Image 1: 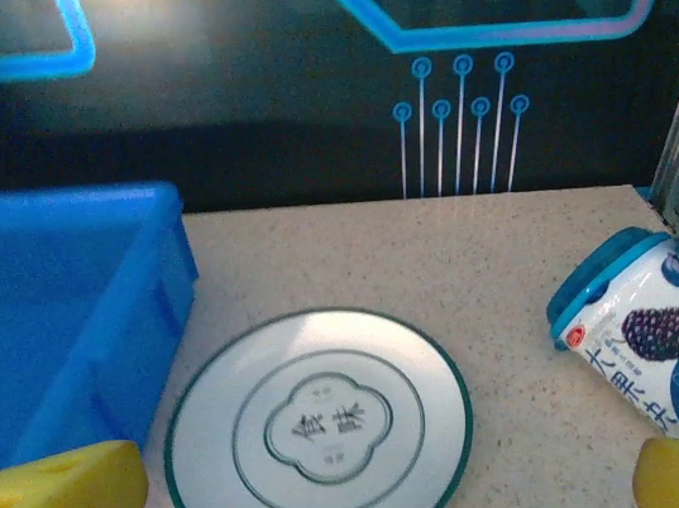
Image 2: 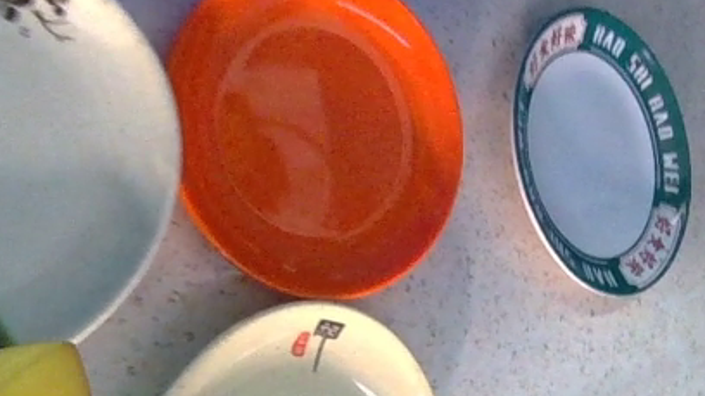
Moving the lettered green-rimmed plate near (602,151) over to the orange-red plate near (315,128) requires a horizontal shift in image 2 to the left.
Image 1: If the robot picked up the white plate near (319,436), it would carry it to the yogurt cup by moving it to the right in the frame.
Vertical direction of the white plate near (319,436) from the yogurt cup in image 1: down
